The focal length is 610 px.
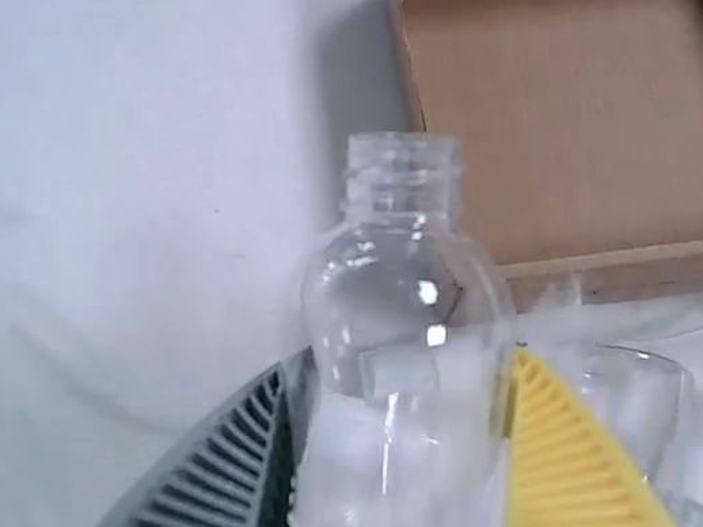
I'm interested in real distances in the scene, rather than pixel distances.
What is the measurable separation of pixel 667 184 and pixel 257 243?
16.4 cm

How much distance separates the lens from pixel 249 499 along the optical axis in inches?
3.55

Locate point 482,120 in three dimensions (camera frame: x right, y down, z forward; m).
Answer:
(0.055, -0.060, 0.253)

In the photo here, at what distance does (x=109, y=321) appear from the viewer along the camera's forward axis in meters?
0.238

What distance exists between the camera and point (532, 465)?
94mm

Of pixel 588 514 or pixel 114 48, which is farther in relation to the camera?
pixel 114 48

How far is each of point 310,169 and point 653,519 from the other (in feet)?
0.644

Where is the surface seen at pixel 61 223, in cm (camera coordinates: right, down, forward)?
(-11.7, -1.6, 25.5)

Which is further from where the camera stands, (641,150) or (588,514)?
(641,150)

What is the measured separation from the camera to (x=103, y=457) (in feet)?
0.711

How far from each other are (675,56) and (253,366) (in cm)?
21.7

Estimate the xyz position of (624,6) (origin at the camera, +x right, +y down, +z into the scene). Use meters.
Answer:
(0.121, -0.113, 0.267)

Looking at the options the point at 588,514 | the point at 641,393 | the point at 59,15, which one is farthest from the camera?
the point at 59,15

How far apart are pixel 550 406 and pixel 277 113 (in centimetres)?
19.0

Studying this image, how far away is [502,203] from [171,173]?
0.447 feet

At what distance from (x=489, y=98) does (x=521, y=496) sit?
20.1 centimetres

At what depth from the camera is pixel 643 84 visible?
0.253 meters

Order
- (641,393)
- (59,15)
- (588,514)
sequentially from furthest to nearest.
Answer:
(59,15), (641,393), (588,514)

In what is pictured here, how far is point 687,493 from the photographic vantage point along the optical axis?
0.633 feet

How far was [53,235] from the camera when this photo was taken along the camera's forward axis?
0.831ft

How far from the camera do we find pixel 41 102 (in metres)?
0.275

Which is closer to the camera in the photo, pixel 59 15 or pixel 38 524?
pixel 38 524

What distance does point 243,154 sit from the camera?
0.846 feet
